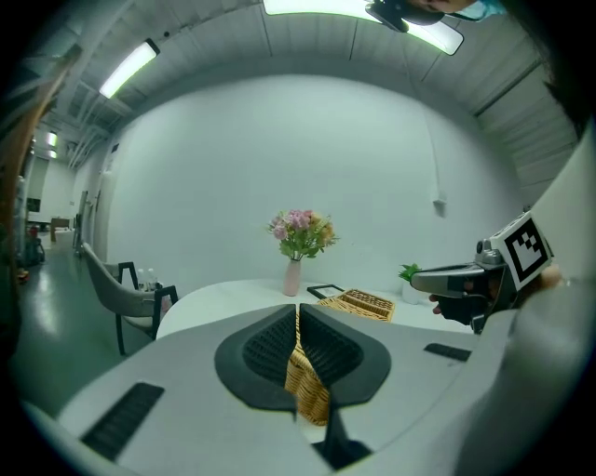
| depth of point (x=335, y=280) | 68.4 centimeters. |
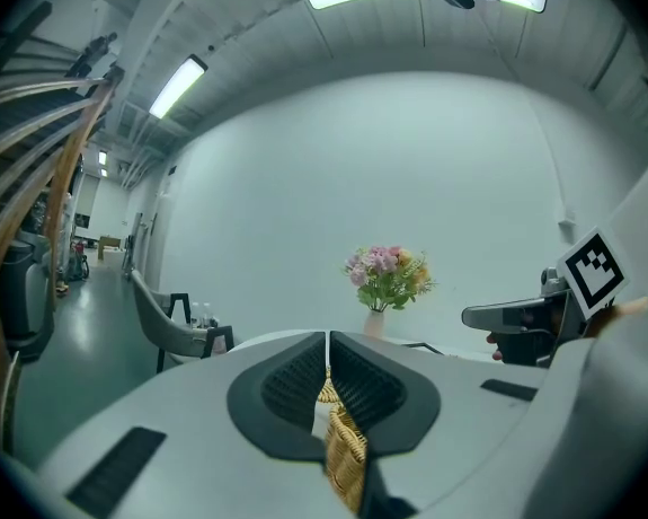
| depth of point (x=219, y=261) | 107.3 centimeters. |
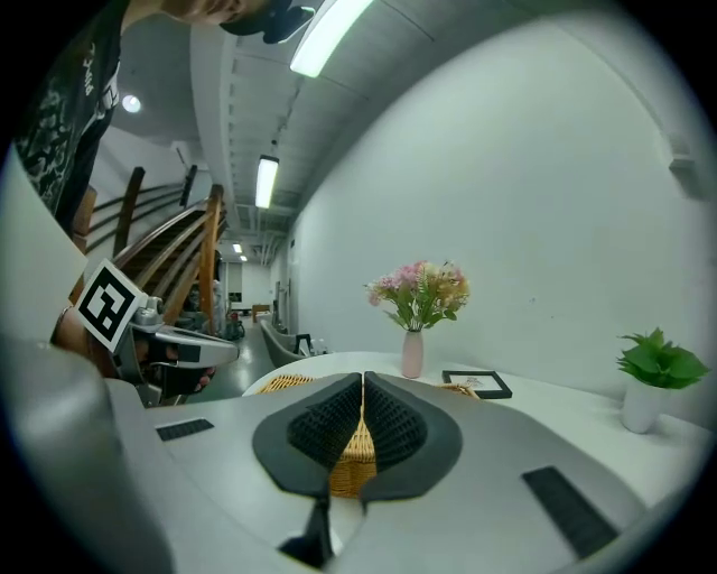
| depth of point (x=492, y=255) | 44.1 centimeters. |
